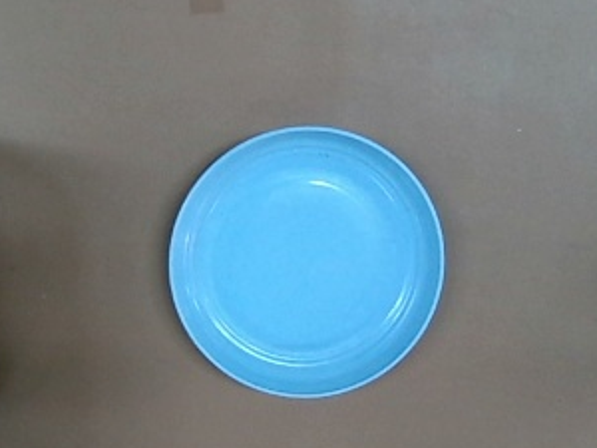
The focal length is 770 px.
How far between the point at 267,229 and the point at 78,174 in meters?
0.143

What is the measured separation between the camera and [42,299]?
56.1 cm

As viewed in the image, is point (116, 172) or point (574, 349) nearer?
point (116, 172)

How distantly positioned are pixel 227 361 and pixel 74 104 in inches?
8.53

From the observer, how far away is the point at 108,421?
0.578 meters

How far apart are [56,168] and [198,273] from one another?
12.8 centimetres

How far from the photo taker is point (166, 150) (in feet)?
1.829

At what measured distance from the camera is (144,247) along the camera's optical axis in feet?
1.852

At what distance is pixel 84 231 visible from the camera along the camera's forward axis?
0.558m

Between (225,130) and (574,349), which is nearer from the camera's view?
(225,130)

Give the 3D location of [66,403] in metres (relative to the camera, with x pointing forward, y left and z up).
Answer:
(0.573, 0.178, -0.137)

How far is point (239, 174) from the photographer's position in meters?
0.552

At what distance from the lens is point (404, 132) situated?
1.886ft

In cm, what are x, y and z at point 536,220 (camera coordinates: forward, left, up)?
(59.4, -17.7, 0.2)

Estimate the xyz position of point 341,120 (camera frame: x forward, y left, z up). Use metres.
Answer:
(0.569, -0.030, 0.075)

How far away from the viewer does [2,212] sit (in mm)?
550

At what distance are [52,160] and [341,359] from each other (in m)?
0.258

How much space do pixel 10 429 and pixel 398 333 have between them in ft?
1.000

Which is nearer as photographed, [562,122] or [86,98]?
[86,98]

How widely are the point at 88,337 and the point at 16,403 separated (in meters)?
0.076

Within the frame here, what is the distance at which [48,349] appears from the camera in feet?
1.857
